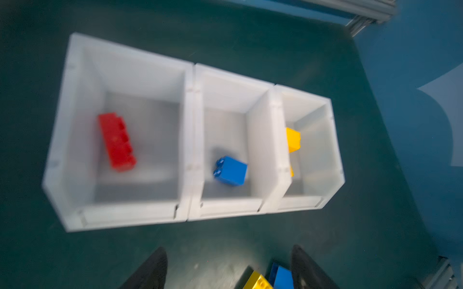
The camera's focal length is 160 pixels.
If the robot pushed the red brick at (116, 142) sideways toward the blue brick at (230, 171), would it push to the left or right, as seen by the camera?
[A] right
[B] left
[A]
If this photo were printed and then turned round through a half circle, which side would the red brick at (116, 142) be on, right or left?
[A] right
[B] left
[A]
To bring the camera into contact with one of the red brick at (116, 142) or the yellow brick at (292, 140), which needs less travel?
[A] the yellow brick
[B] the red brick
[B]
